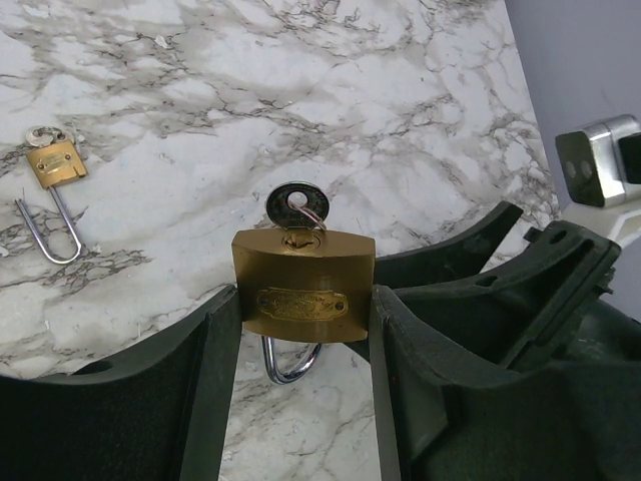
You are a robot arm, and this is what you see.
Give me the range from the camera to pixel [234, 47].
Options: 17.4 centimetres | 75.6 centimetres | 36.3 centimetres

36.3 centimetres

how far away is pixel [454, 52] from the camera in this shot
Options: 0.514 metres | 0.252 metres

0.514 metres

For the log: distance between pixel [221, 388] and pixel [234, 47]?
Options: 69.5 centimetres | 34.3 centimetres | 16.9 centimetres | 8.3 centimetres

34.3 centimetres

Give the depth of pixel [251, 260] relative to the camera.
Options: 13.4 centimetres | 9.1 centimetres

13.4 centimetres

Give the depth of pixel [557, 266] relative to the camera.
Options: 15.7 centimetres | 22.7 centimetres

15.7 centimetres

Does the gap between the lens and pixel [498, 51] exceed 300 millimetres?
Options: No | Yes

Yes

